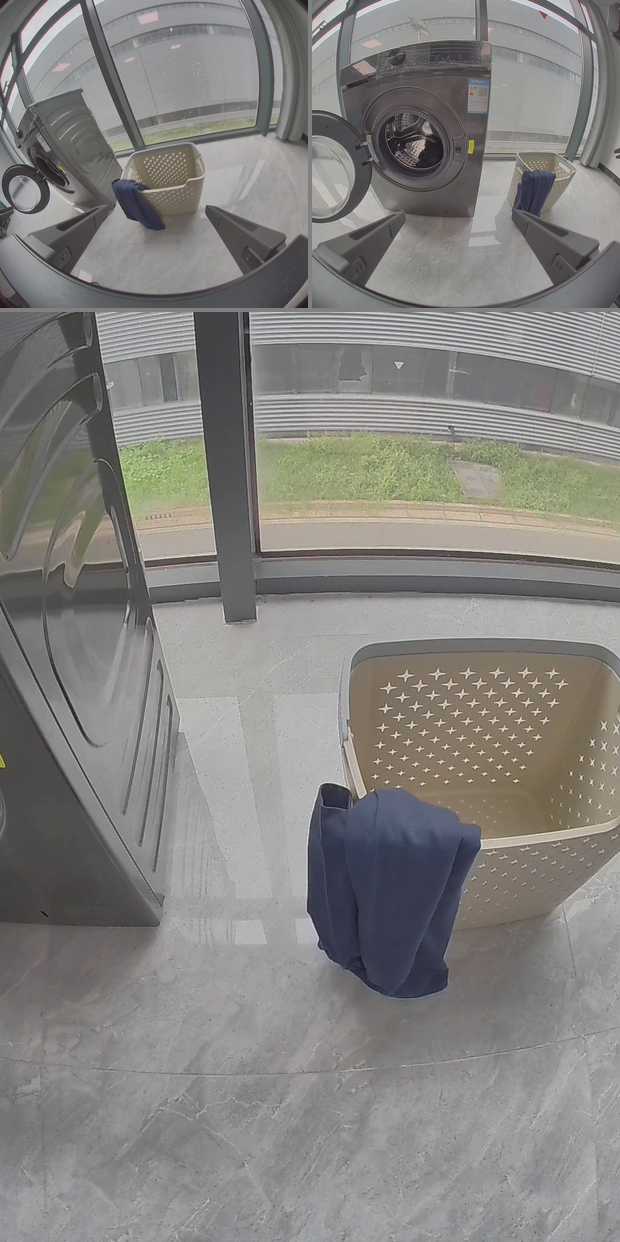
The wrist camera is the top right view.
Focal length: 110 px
Question: what is distance between the point at [440, 146] and the garment at [535, 191]
(Unit: centimetres)
Answer: 52.4

Question: what is distance between the point at [451, 70] and the point at [434, 123]
(Unit: centimetres)
Answer: 17.5

Question: what is distance between the point at [531, 74] and the point at [509, 158]
(Unit: centimetres)
Answer: 98.7

Question: what is distance between the point at [476, 66] and the point at [520, 74]
(Unit: centimetres)
Answer: 104.9

Question: 70 cm: is the garment at [535, 191] farther than that from the camera?
Answer: No.

Question: depth from camera for the point at [451, 70]
(Unit: centimetres)
Answer: 28.8

